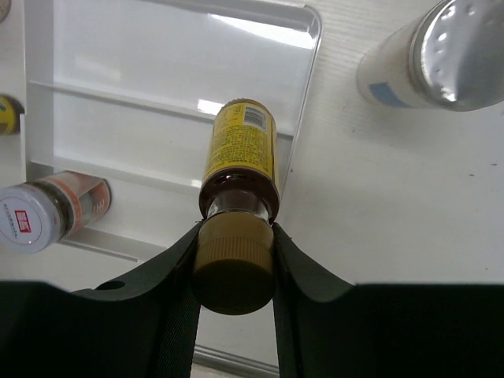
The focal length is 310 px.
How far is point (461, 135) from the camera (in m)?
0.298
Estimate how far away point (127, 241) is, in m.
0.359
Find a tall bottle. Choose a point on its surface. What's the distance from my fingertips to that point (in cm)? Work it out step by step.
Where the fingertips would meet: at (239, 228), depth: about 14.9 cm
Tall bottle: at (233, 276), depth: about 10.1 cm
Forward = object depth - fingertip depth = 10.1 - 14.9 = -4.8 cm
Right of the fingertips: about 0.0 cm
Down from the fingertips: about 1.0 cm
Distance = sqrt(forward^2 + right^2 + down^2) = sqrt((-4.8)^2 + 0.0^2 + 1.0^2) = 4.9 cm
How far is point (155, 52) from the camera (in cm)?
30.3
